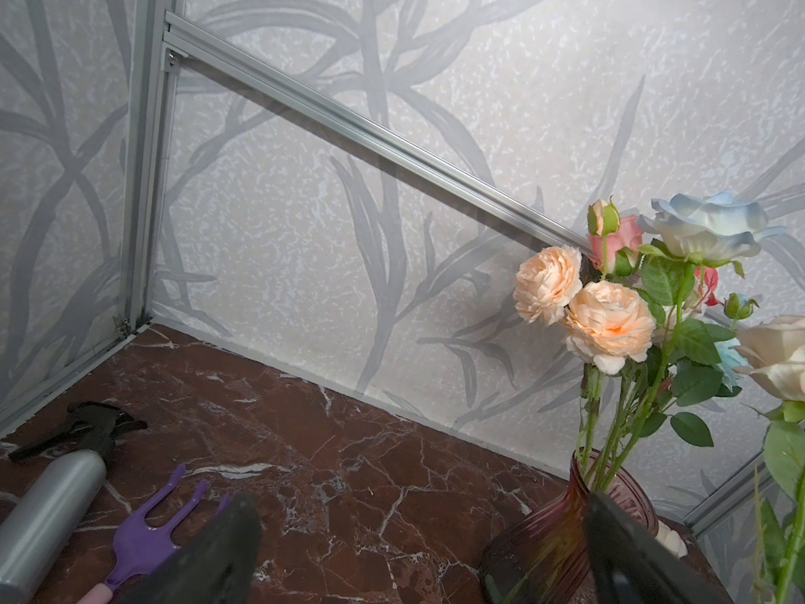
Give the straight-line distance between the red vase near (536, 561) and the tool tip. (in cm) approx. 41.1 cm
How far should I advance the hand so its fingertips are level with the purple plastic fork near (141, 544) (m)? approx. 0.144 m
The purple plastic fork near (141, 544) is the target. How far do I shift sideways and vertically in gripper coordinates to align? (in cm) left 26.7 cm, down 24.9 cm
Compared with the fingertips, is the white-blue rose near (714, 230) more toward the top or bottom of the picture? top
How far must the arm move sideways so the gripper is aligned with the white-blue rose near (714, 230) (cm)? right 22.5 cm
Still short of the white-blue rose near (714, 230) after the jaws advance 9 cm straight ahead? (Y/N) Y
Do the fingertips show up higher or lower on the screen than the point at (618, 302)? lower
